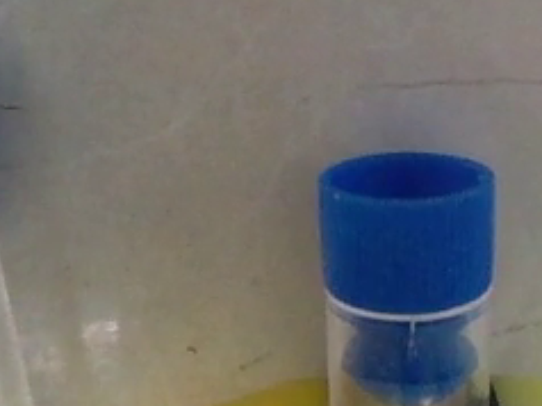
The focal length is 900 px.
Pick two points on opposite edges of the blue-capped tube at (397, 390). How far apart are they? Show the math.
Real size ≈ 1.5 cm
Endpoints: (331, 390), (488, 390)
Size in pixels = 488 − 331 = 157 px
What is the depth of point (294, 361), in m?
0.09
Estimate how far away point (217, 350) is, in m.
0.09
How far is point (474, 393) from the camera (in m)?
0.08
